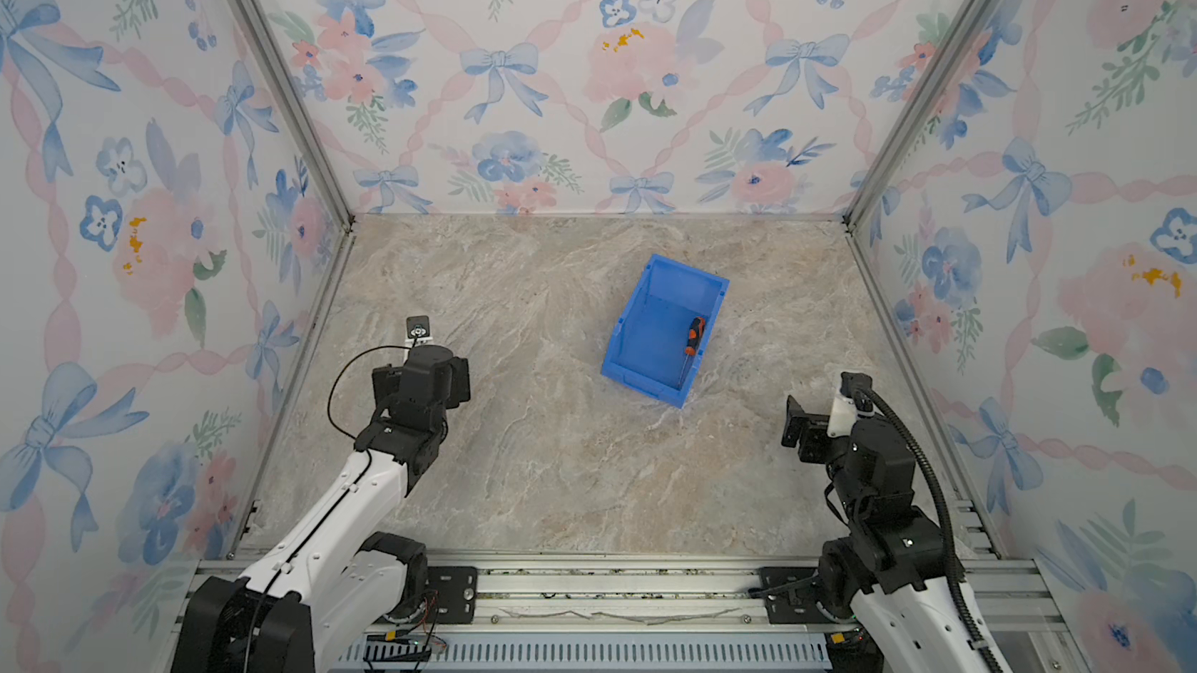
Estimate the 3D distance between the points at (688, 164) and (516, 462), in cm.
70.1
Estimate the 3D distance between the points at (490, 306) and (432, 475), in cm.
33.9
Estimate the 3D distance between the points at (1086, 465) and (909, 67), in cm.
68.9
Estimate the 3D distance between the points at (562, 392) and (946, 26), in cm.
91.8
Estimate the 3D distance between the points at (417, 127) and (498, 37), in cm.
26.2
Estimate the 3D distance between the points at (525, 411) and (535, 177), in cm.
51.7
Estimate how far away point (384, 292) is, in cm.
109.7
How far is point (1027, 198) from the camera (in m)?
0.79
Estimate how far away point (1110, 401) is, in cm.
66.7
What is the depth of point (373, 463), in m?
0.57
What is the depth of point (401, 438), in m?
0.61
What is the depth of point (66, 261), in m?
0.56
